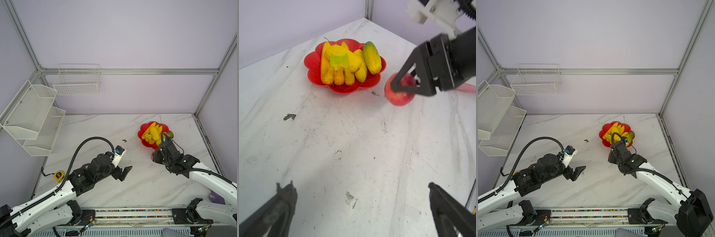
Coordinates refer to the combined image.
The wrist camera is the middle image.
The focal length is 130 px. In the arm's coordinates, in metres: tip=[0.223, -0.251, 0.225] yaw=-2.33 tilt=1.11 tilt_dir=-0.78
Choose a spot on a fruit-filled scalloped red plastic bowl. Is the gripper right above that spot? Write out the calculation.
Fruit-filled scalloped red plastic bowl: at (313, 61)
Spot straight below the gripper: (356, 213)
Error right in the picture ≈ -0.149 m
Error up in the picture ≈ 0.371 m
Picture right, in the arm's axes = (cos(yaw), sin(yaw)) = (cos(-2.33), sin(-2.33)) = (-0.688, -0.725)
Picture up, in the arm's axes = (-sin(yaw), cos(yaw)) = (0.725, -0.688)
Move = error right * picture right + error up * picture up = -0.149 * (-0.688, -0.725) + 0.371 * (0.725, -0.688) = (0.371, -0.147) m
New position = tip + move = (0.223, -0.251) + (0.371, -0.147) = (0.594, -0.398) m
Length of the move = sqrt(0.371^2 + (-0.147)^2) = 0.399 m
Lined up (within 0.02 m)? 0.399 >= 0.02, so no
